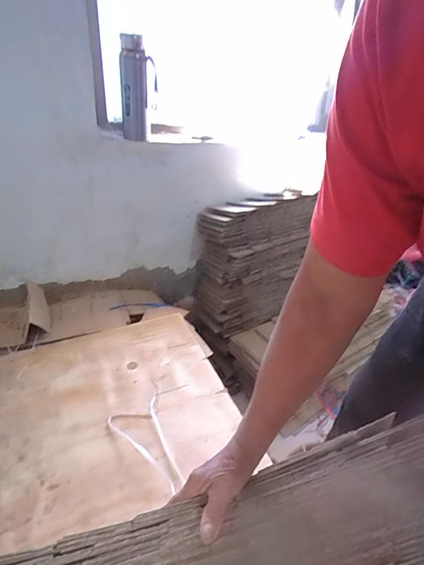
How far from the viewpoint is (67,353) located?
34.74 inches

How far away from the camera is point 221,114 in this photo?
3.693 feet

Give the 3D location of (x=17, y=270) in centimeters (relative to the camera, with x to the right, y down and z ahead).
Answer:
(-56.1, -3.3, 98.8)

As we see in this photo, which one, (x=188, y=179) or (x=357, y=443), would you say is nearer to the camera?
(x=357, y=443)

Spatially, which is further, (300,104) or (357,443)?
(300,104)

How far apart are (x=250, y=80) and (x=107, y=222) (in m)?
0.666

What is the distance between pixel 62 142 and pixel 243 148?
0.614 metres

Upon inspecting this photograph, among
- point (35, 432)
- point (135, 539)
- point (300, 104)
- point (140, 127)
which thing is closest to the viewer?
point (135, 539)

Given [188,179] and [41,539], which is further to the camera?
[188,179]

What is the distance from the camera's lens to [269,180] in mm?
1300

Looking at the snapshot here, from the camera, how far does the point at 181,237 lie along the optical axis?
1.230 metres

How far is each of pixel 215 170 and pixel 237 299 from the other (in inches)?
18.32

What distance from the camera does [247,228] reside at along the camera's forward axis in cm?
111.6

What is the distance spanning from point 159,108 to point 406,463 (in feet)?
3.231

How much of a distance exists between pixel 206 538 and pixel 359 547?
0.170 meters

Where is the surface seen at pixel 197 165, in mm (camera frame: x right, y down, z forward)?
(-47, -386, 1130)

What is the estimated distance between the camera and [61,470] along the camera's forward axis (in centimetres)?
62.4

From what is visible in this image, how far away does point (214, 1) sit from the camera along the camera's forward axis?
3.363 feet

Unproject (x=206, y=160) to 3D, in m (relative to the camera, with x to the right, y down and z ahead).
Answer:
(-0.018, -0.406, 1.145)

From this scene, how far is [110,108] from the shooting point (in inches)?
41.40

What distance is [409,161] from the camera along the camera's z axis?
21.0 cm

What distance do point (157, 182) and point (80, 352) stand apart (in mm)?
552

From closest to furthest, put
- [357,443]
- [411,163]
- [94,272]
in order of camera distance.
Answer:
1. [411,163]
2. [357,443]
3. [94,272]
